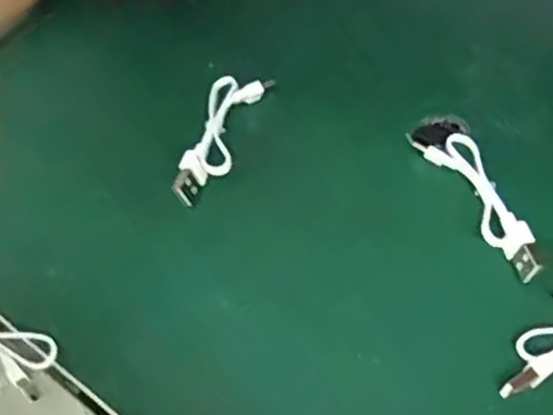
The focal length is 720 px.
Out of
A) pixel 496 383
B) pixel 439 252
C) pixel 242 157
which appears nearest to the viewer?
pixel 496 383

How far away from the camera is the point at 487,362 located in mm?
281

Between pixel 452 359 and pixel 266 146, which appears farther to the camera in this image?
pixel 266 146

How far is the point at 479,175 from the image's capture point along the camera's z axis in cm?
31.2

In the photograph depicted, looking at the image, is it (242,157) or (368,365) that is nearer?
(368,365)

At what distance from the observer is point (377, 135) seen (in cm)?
34.4

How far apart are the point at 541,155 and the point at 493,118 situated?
1.10 inches

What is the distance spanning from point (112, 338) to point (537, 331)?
170 mm

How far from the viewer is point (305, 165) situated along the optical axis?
13.46 inches

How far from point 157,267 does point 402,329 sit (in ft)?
0.358

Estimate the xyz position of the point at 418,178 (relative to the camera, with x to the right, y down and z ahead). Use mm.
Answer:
(66, -14, 331)

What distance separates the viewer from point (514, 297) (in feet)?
0.960

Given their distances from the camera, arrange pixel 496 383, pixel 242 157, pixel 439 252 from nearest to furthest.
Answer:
pixel 496 383 < pixel 439 252 < pixel 242 157

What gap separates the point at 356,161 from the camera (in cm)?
34.0

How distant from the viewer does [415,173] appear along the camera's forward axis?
13.08 inches

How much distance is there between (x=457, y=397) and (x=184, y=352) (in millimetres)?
110

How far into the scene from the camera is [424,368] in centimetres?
28.5

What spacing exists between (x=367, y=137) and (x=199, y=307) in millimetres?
114

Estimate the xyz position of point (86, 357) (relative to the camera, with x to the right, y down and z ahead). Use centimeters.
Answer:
(-7.6, 6.0, 29.1)

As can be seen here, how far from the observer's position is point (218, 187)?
1.096ft

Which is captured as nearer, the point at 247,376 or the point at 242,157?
the point at 247,376

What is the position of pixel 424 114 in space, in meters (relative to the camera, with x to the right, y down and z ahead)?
(0.071, -0.044, 0.343)
